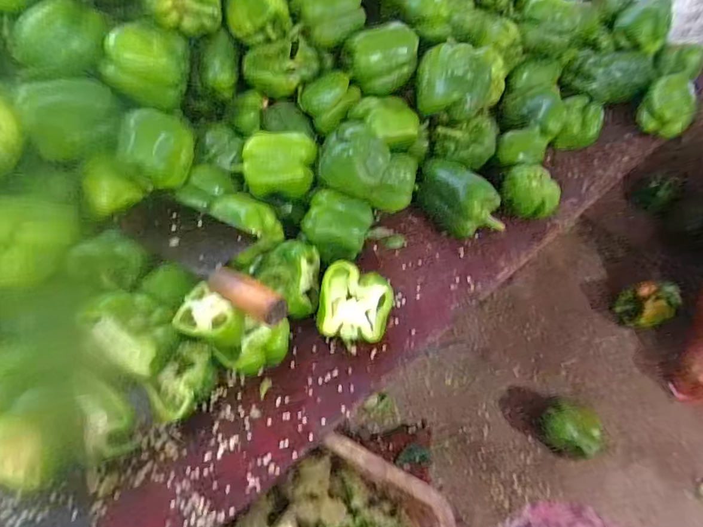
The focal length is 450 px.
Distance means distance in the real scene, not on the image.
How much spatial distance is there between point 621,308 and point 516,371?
30.4 cm

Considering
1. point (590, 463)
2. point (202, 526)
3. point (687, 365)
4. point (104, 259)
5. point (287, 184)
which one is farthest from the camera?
point (687, 365)

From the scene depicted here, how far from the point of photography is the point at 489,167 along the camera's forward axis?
72.6cm

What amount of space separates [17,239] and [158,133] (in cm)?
18.4

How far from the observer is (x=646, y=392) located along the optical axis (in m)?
0.859

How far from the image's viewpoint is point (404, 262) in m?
0.642

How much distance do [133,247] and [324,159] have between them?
0.248 m

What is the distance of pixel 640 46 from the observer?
928 millimetres

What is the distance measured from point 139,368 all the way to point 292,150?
30.8 cm

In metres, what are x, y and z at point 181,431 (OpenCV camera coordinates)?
(-0.187, 0.185, 0.495)

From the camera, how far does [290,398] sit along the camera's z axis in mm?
517

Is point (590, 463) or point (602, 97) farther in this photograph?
point (602, 97)

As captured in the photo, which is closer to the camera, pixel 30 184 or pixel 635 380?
pixel 30 184

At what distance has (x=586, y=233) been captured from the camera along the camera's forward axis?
3.550 ft

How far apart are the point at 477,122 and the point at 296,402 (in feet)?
1.570

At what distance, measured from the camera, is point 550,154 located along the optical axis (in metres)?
0.782

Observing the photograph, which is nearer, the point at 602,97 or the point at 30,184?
the point at 30,184

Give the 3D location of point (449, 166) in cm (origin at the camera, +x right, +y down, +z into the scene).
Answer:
(14.0, -13.9, 64.4)

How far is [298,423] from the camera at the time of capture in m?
0.500

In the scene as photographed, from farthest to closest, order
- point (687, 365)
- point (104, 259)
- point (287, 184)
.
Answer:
point (687, 365) → point (287, 184) → point (104, 259)

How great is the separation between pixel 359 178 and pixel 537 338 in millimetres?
597

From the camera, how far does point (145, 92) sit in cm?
56.7

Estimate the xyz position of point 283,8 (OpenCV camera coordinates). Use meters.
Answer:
(-0.089, -0.333, 0.587)
